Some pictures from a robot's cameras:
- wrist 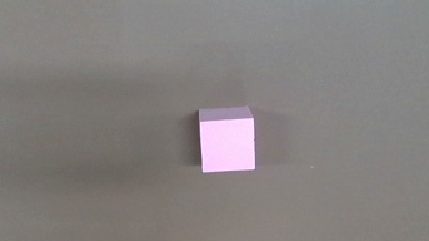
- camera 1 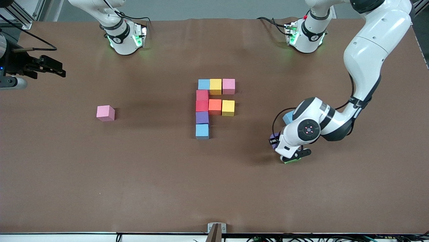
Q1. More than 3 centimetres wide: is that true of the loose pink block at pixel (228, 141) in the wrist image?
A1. Yes.

